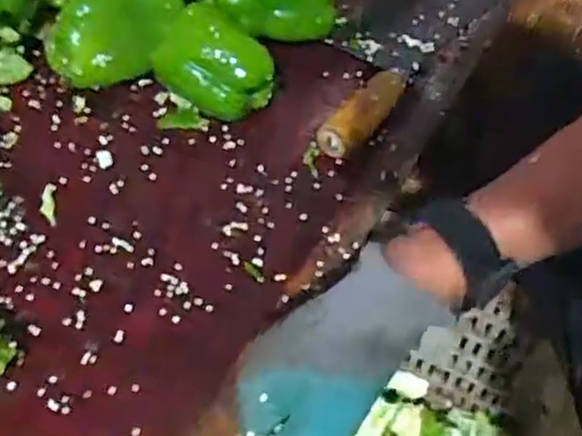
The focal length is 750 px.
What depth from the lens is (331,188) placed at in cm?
55.1

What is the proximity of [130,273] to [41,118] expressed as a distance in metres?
0.158

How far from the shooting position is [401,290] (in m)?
0.357

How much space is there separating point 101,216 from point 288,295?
143mm

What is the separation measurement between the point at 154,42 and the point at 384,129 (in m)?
0.186

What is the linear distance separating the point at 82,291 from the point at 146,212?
74mm

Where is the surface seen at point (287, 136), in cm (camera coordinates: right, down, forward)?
(-0.3, -6.3, 57.8)

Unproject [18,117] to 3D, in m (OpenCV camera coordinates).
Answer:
(-0.208, -0.077, 0.564)

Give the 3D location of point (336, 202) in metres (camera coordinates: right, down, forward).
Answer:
(0.033, -0.012, 0.544)

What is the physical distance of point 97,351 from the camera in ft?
1.522

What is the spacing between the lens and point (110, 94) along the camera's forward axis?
1.922 ft

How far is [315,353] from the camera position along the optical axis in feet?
1.163

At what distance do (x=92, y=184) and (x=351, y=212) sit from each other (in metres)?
0.188

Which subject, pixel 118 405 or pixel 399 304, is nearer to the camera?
pixel 399 304

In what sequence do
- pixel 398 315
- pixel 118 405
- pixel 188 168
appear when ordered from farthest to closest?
1. pixel 188 168
2. pixel 118 405
3. pixel 398 315

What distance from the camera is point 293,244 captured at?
52.1cm

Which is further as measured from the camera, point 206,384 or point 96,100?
point 96,100

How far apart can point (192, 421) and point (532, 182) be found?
238 mm

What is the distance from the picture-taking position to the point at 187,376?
1.507ft

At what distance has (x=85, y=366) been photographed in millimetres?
457

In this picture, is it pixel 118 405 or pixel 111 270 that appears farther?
pixel 111 270

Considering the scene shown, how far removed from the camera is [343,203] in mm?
544

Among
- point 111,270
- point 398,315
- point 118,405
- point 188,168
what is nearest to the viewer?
point 398,315
